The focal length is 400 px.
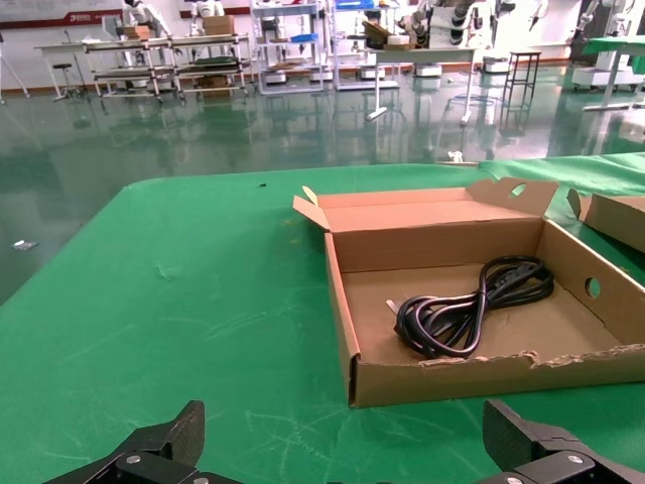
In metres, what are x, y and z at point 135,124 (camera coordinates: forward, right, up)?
(3.985, -1.869, 1.171)

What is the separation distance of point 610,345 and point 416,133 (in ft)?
10.35

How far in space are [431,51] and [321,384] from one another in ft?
9.53

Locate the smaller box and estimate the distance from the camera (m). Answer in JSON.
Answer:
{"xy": [455, 381], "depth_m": 0.279}

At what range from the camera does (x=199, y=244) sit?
526 mm

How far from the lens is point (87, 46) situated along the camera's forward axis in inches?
172.69

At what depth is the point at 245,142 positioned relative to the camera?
3327 millimetres

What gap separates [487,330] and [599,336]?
9.5 cm

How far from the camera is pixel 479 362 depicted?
26.8 centimetres

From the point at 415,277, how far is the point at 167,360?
10.33 inches

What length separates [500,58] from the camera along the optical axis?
177.90 inches

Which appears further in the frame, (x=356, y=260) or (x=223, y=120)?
(x=223, y=120)

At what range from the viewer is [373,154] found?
113.73 inches

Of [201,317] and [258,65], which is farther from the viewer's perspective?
[258,65]

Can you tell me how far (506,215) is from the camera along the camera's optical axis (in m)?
0.45

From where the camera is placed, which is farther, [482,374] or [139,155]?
[139,155]

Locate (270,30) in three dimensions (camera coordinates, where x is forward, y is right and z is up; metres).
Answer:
(4.536, -0.568, 2.415)

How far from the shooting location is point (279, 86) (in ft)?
16.08
